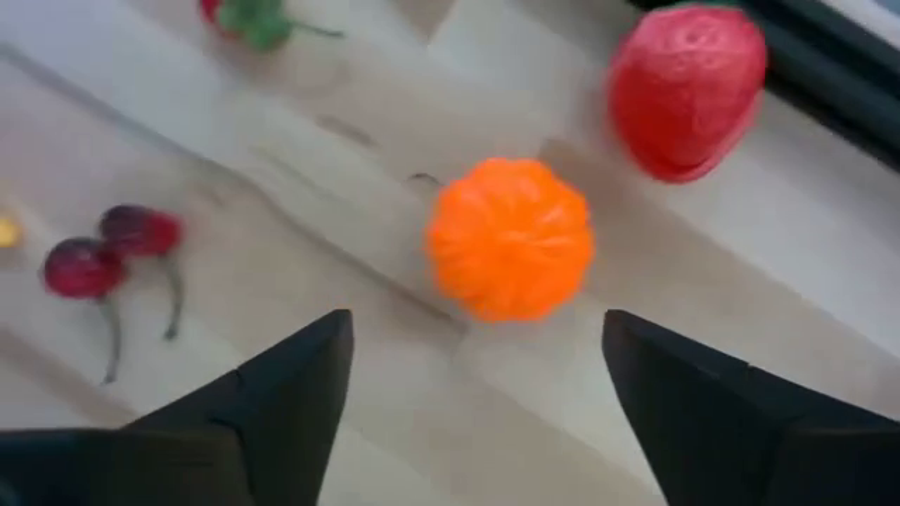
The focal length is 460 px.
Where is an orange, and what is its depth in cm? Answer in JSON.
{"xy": [509, 241], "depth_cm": 13.5}
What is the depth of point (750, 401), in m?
0.06
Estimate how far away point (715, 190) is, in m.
0.16
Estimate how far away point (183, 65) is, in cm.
17.1
